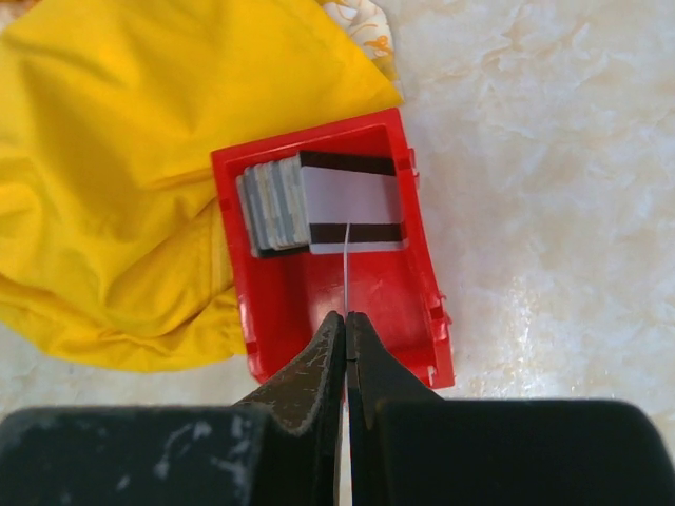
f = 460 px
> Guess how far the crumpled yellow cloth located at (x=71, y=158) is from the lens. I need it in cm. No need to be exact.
27 cm.
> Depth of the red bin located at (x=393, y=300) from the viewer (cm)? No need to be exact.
34 cm.
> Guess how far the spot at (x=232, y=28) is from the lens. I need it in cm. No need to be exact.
31 cm.
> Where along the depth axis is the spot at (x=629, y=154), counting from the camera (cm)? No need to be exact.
31 cm.
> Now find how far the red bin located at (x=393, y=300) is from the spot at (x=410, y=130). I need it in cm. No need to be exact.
13 cm.
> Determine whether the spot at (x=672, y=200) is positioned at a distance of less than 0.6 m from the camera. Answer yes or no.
Yes.
